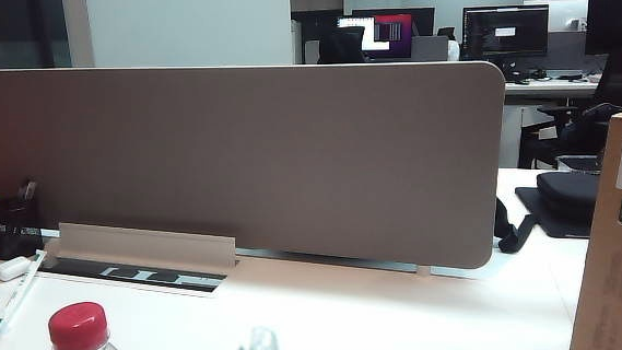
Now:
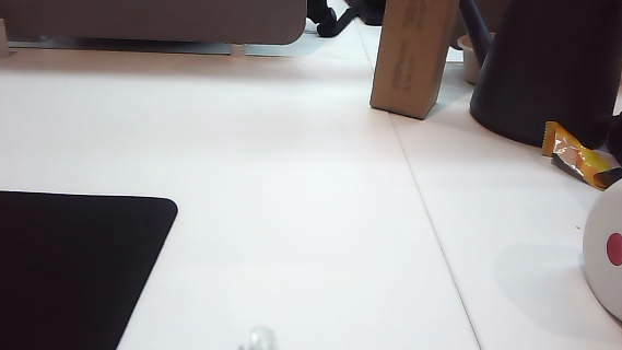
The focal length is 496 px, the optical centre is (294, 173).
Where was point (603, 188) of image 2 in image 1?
out of view
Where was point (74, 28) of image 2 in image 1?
[286, 245]
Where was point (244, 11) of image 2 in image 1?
[432, 239]
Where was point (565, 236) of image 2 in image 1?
out of view
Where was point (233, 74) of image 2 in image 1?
[422, 300]
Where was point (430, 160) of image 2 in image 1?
out of view
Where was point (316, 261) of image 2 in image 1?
out of view
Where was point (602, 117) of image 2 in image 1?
out of view
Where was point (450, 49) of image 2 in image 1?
out of view
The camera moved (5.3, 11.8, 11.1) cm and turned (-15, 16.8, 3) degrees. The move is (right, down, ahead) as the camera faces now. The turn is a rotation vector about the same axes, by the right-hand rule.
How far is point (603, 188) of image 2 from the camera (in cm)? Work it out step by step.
In image 1: out of view, so can't triangulate
Depth ≈ 45.4 cm
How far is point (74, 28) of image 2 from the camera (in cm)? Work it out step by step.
In image 1: (286, 245)
Lens distortion: small
With the camera's turn undone = (286, 245) rotated by (15, -16.8, -3) degrees = (136, 118)
Shift in y = 118 − 28 = 90 px
Pixels from centre = 118 − 173 = -55 px
Depth = (focal length × move down − pixels from centre × move ahead) ÷ shift = (496 × 11.8 − (-55) × 11.1) ÷ 90 = (5852.8 − (-610.5)) ÷ 90 = 6463.3 ÷ 90 = 71.8 cm
